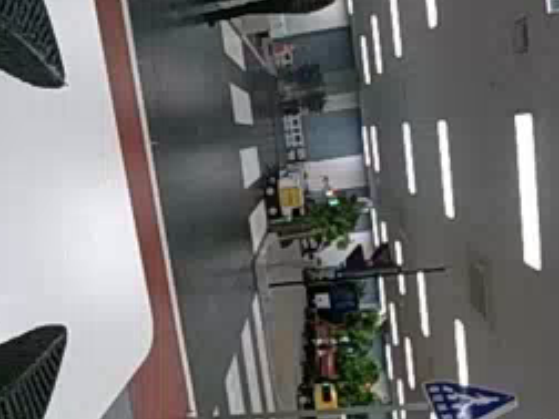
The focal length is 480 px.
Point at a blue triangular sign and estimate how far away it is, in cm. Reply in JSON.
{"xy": [469, 409], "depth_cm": 277.6}
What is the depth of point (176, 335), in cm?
318.5
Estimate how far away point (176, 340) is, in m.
3.176
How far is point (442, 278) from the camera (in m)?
7.205
